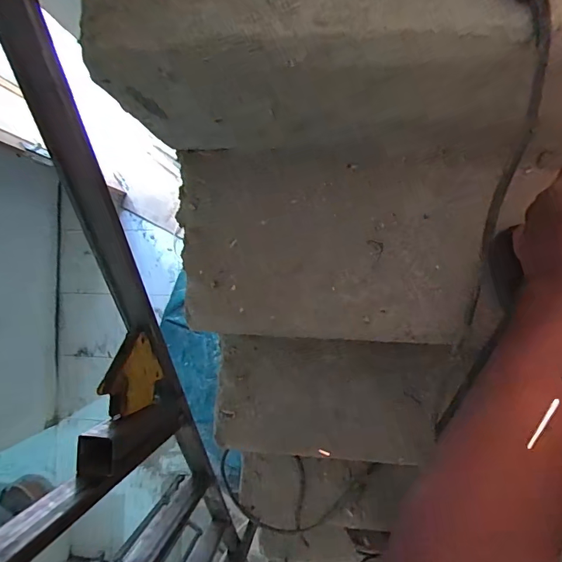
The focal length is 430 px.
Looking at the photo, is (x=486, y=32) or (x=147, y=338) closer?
(x=486, y=32)

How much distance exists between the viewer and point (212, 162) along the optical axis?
0.558 meters

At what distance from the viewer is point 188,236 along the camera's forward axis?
22.52 inches

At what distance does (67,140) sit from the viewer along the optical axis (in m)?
0.332

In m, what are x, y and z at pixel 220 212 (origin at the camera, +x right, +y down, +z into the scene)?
(-0.080, -0.090, 0.564)

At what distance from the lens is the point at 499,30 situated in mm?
305

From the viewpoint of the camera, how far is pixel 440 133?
0.529 m

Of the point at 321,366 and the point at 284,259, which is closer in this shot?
the point at 284,259

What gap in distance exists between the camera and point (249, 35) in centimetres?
32.3

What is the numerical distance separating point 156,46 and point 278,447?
0.704 metres

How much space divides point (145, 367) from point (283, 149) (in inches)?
12.03

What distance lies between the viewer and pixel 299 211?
0.546 metres

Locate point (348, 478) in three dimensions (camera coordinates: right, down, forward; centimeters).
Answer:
(15.0, 43.8, 94.9)

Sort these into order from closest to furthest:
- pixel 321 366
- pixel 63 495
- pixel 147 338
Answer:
pixel 63 495 → pixel 147 338 → pixel 321 366

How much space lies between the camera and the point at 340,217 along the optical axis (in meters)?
0.537

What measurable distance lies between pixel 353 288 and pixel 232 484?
667 millimetres

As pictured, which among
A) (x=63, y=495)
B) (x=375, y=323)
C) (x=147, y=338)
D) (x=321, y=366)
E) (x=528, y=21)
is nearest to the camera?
(x=528, y=21)

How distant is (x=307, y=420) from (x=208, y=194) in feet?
1.461

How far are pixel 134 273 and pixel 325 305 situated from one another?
9.39 inches

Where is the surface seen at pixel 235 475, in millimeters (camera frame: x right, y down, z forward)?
(-104, 449, 985)

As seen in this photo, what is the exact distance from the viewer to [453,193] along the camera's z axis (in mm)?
522

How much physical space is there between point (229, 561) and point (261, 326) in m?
0.510

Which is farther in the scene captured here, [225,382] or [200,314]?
[225,382]
